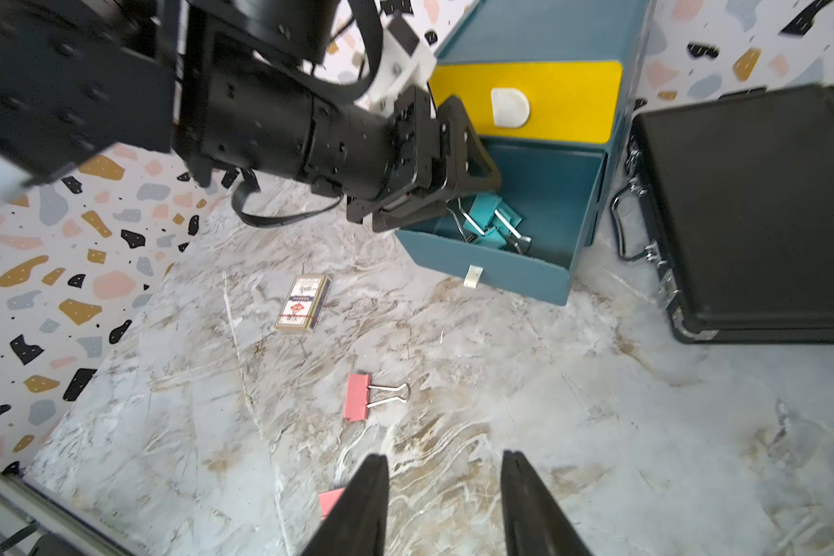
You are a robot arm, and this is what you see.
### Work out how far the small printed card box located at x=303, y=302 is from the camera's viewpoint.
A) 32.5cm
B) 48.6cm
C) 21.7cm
B)

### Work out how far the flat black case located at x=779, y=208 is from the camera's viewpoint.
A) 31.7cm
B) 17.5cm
A)

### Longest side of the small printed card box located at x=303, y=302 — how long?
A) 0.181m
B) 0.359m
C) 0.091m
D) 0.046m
C)

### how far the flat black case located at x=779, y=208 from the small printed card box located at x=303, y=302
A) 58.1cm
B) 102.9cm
A)

